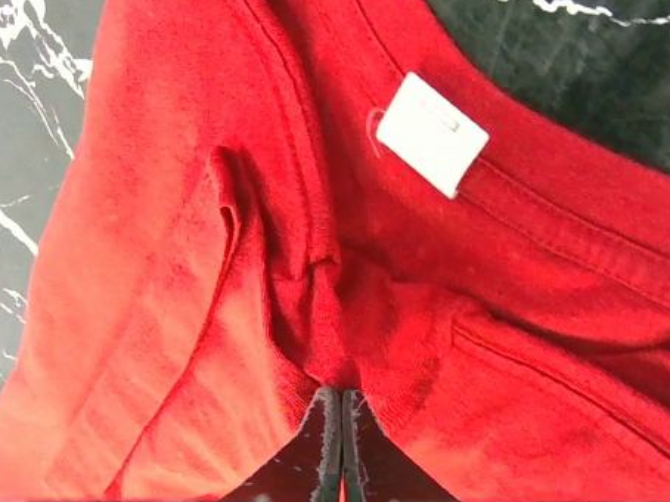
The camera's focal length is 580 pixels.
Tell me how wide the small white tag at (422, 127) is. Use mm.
18 mm

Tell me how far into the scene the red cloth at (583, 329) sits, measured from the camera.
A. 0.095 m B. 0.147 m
B

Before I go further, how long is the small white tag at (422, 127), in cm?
2.6 cm

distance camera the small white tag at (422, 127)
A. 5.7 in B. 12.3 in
A

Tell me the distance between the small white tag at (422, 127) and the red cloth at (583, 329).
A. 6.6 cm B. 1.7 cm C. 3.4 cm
A

